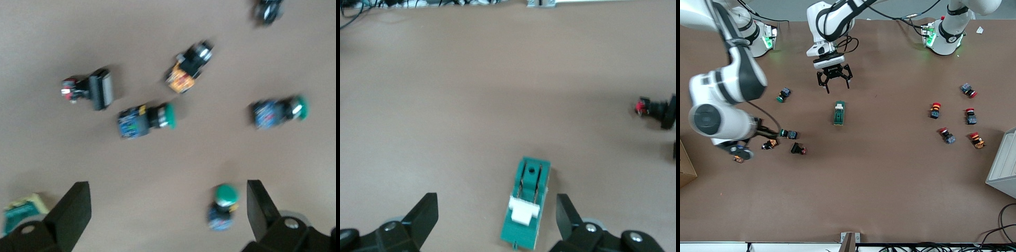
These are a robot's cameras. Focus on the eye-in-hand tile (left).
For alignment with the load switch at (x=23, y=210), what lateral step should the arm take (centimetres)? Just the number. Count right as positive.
-23.3
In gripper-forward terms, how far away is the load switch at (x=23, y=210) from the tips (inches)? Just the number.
8.7
